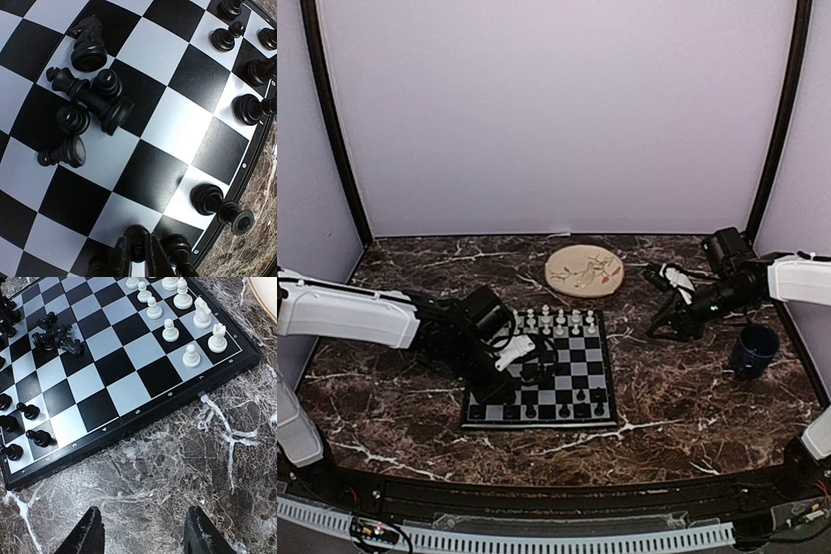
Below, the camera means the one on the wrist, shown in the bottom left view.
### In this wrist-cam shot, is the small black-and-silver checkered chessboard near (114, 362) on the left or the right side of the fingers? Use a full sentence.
Relative to my fingers, the small black-and-silver checkered chessboard near (114, 362) is on my left.

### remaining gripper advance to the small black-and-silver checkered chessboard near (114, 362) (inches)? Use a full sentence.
Counting only the direction the gripper points, the small black-and-silver checkered chessboard near (114, 362) is ahead of the jaw tips by 6.2 in.

